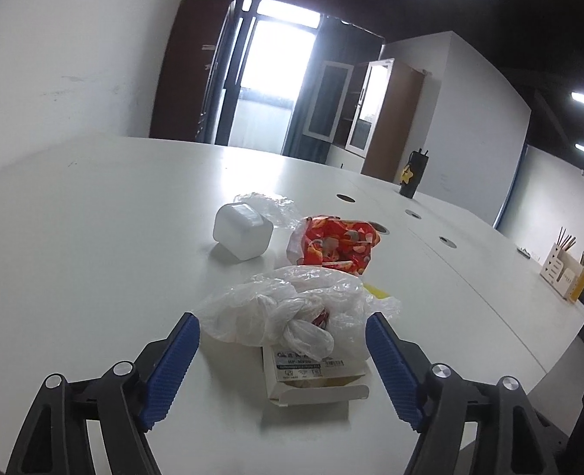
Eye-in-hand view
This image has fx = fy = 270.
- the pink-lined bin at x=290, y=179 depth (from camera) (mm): not in this picture
- the white table at x=62, y=245 camera distance (mm): 259
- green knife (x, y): not in view
- pixel of the white tub: x=242, y=232
